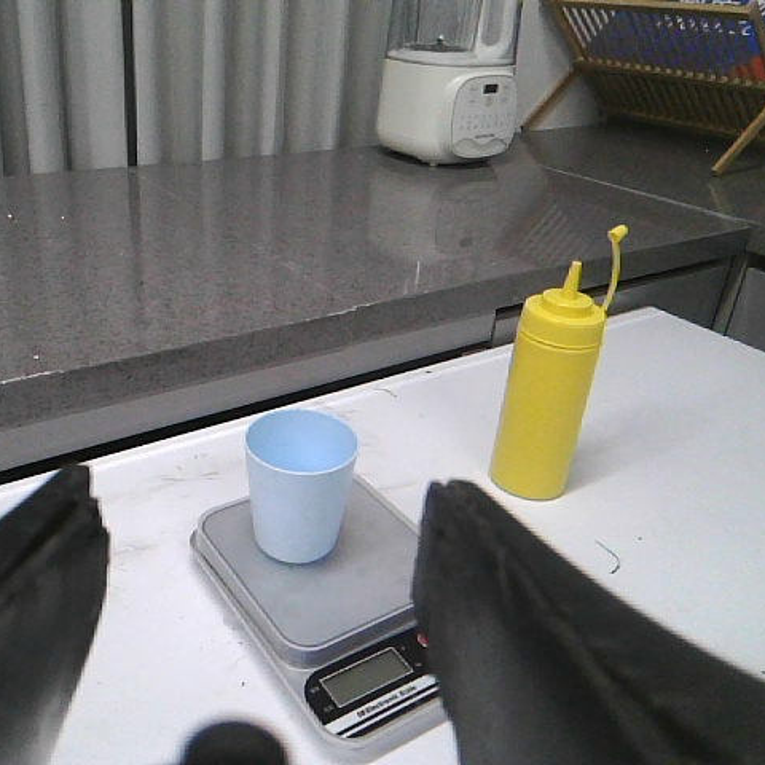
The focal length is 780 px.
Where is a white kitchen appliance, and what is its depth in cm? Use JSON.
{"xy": [447, 102], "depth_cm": 127.1}
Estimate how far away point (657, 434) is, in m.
0.768
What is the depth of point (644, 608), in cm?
55.4
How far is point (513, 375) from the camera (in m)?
0.640
